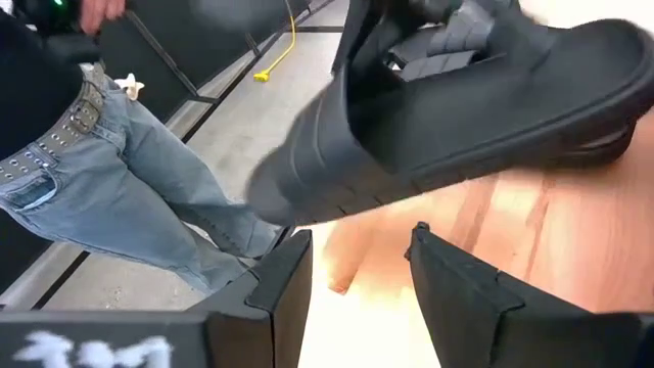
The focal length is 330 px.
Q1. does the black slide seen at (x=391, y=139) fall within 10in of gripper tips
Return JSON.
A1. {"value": true}

